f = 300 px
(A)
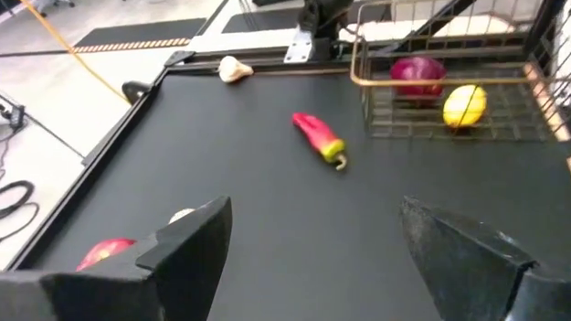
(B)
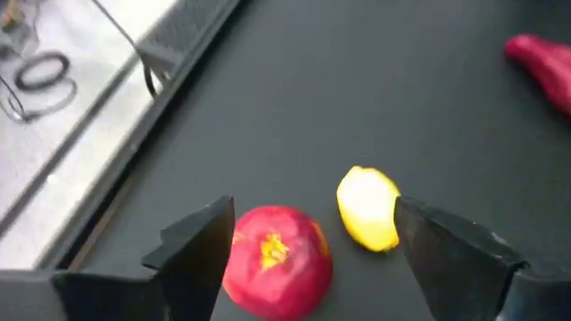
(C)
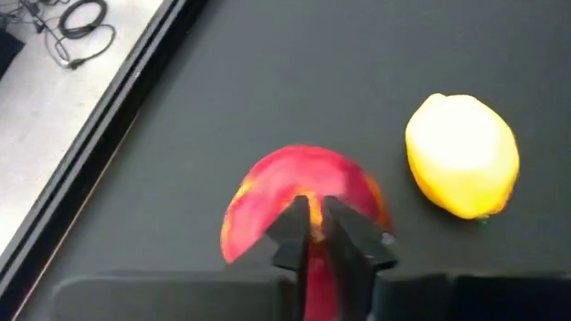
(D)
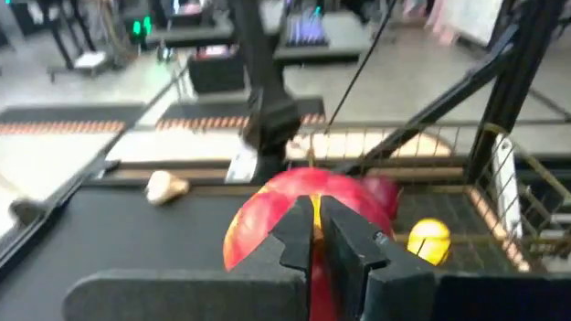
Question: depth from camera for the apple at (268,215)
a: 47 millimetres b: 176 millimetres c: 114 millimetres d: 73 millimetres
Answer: c: 114 millimetres

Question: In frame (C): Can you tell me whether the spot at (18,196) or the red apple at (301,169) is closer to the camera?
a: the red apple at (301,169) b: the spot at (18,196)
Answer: a: the red apple at (301,169)

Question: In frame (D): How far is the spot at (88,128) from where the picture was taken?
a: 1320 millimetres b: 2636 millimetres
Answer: b: 2636 millimetres

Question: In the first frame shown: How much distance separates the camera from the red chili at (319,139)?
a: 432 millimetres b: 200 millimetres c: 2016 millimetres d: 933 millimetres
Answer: a: 432 millimetres

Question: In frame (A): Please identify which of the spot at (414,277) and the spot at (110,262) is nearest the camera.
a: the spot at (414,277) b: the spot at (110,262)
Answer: b: the spot at (110,262)

